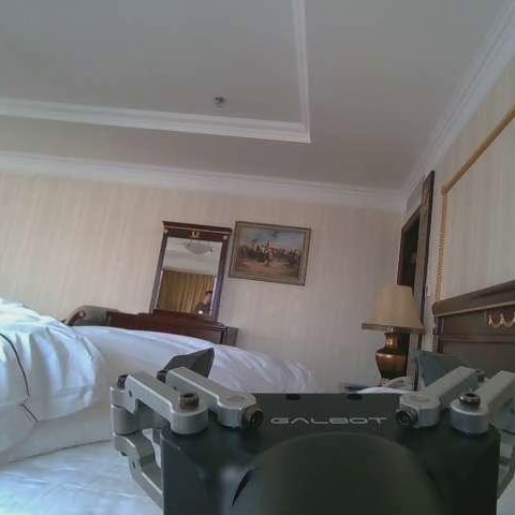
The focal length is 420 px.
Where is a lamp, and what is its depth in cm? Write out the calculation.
Pixel: (395, 315)
Opposite edges: (382, 289), (405, 370)
Apparent span = √((405 - 382)² + (370 - 289)²) = 84 px
True span ≈ 55.7 cm
Depth = focal length · true span / apparent span = 420 · 55.7 / 84 = 278.5 cm
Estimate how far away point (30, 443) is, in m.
0.859
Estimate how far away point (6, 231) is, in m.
4.538
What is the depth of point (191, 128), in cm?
356.0
